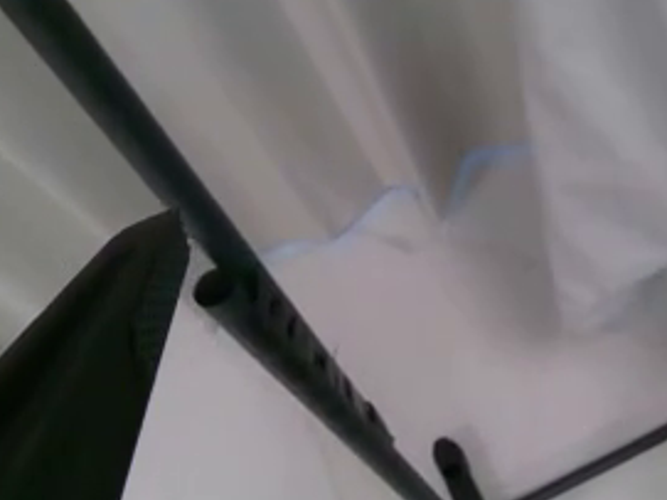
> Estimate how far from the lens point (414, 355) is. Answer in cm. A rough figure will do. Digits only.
118
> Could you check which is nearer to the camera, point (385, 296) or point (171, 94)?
point (171, 94)
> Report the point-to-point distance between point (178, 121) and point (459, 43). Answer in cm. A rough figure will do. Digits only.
41
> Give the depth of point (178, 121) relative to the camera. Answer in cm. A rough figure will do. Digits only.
109
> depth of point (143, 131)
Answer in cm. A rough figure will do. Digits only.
28
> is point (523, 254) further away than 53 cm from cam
yes
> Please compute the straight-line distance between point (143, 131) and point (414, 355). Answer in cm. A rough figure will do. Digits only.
94
